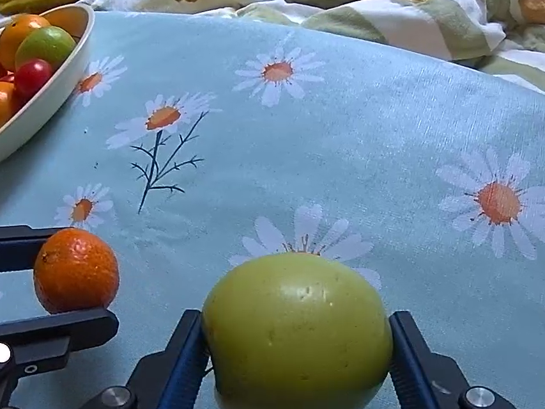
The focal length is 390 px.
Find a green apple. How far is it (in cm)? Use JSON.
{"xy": [297, 354], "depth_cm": 8.7}
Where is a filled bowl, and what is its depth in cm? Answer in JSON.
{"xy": [38, 121], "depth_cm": 22.2}
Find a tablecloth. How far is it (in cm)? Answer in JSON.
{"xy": [358, 143], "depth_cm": 19.0}
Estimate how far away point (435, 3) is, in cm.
43.0
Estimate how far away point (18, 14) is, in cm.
69.3
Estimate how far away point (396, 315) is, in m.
0.110
